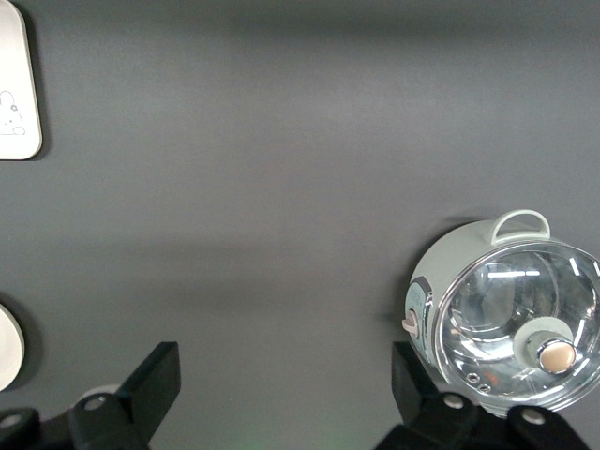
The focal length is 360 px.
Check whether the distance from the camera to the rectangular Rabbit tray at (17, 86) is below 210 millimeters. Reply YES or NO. NO
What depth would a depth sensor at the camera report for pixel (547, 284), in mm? 514 millimeters
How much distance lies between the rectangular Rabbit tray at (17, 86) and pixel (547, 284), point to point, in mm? 818 millimeters
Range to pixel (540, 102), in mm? 521 millimeters
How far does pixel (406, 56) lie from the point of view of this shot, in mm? 511 millimeters
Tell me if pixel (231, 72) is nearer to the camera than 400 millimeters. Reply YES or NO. NO
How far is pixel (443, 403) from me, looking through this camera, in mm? 104 millimeters
